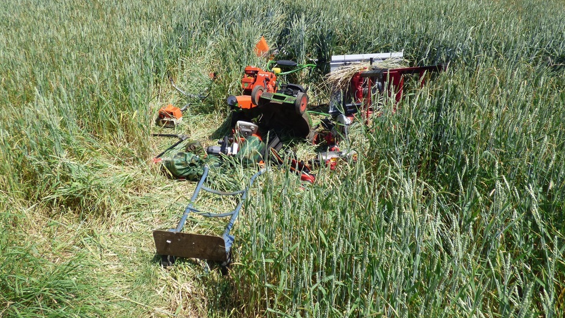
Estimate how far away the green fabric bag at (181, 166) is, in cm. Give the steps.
Edges: (162, 162), (203, 168)
Real span: about 33.2 cm
Span in the image = sqrt((203 - 162)^2 + (168 - 162)^2) = 41 px
Focal length: about 410 px
Depth = focal length * real span / span in the image = 410 * 33.2 / 41 = 332.0 cm
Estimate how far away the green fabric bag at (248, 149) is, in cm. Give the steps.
Edges: (250, 136), (250, 165)
Real span: about 23.3 cm
Span in the image = 165 - 136 = 29 px
Depth = focal length * real span / span in the image = 410 * 23.3 / 29 = 329.4 cm
